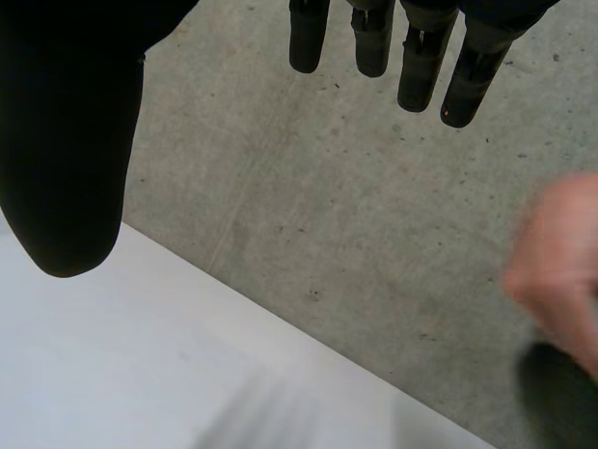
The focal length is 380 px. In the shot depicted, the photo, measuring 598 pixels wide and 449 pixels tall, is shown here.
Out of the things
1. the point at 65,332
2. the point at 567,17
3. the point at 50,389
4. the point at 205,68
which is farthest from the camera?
the point at 205,68

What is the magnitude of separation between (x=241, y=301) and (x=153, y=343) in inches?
9.59

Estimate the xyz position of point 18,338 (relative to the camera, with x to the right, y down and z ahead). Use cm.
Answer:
(-28.8, 11.7, 38.4)

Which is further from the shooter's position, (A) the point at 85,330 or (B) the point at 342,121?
(B) the point at 342,121

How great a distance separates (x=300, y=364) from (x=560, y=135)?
53.3 cm

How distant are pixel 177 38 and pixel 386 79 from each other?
0.411m

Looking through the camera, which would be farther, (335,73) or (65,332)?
(335,73)

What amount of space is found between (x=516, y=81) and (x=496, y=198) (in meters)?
0.184

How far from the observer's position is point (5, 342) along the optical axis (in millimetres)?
371

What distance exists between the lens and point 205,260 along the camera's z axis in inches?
29.75

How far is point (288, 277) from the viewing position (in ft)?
2.347

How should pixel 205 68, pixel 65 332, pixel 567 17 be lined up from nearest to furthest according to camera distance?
1. pixel 65 332
2. pixel 567 17
3. pixel 205 68

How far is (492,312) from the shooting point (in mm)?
627

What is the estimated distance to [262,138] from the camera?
2.310ft

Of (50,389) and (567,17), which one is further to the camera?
(567,17)

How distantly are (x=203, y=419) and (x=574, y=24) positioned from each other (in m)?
0.737

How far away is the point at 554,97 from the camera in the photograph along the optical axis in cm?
57.8

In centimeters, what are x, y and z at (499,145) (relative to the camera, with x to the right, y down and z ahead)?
(31.8, -12.6, 60.4)

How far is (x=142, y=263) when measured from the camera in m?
0.671

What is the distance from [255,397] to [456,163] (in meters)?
0.468

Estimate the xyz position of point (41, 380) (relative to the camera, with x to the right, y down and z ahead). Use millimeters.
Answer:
(-241, 147, 351)

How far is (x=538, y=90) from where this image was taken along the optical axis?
1.912 feet

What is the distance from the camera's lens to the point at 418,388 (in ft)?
2.193
